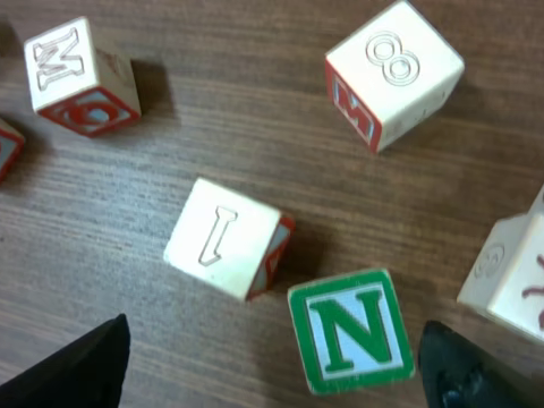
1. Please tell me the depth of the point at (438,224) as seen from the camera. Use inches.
The depth is 5.3 inches.
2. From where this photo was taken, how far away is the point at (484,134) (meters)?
About 0.136 meters from the camera.
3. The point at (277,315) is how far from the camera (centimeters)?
Roughly 13.9 centimeters from the viewpoint.
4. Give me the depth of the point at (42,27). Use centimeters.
18.6 centimeters or so.
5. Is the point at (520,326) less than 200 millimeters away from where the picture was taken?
yes
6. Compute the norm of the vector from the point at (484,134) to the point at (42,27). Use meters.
The distance is about 0.213 meters.
